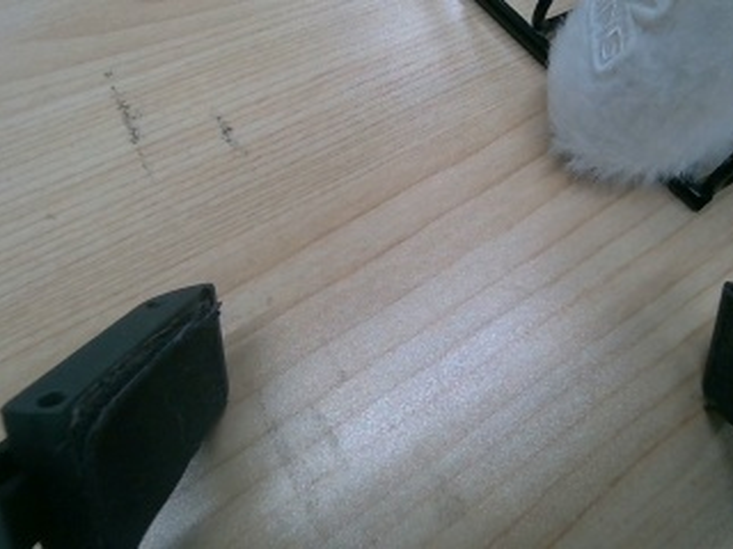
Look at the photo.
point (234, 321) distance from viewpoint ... 4.3 in
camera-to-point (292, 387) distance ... 4.0 in
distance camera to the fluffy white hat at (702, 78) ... 3.3 in
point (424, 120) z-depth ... 5.0 in
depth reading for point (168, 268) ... 4.5 in
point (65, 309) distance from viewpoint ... 4.5 in
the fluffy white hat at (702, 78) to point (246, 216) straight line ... 3.8 in
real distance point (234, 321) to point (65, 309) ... 1.5 in
